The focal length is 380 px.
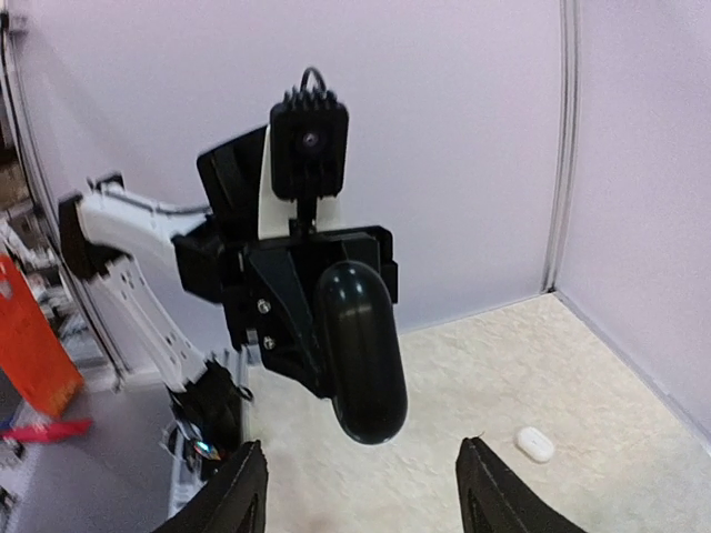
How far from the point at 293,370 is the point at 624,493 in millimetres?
541

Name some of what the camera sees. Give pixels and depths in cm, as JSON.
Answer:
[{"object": "case", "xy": [361, 350], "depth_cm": 12.0}]

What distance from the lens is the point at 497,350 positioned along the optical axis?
27.02 inches

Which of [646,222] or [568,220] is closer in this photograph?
[646,222]

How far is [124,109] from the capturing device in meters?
0.497

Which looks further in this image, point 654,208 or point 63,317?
point 63,317

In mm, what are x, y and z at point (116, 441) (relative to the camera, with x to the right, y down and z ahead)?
(-440, 322, 544)

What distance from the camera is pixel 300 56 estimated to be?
1.729ft

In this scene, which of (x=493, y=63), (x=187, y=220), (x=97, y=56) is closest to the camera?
(x=187, y=220)

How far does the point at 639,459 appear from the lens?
0.418 meters

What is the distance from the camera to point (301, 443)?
0.550 meters

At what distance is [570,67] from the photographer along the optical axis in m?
0.607

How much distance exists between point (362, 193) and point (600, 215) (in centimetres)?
48.7

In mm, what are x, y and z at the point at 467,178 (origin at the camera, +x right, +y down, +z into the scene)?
(211, -166, 694)

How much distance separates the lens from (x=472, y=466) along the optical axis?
0.261ft

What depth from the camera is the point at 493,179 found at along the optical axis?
0.709 metres

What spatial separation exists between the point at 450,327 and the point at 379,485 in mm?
380

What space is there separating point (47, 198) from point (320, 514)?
68.6cm
